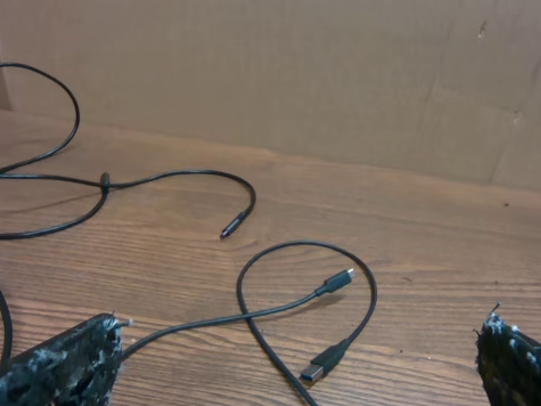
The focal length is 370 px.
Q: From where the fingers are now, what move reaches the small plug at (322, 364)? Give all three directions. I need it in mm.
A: 14 mm right, 153 mm down and 123 mm forward
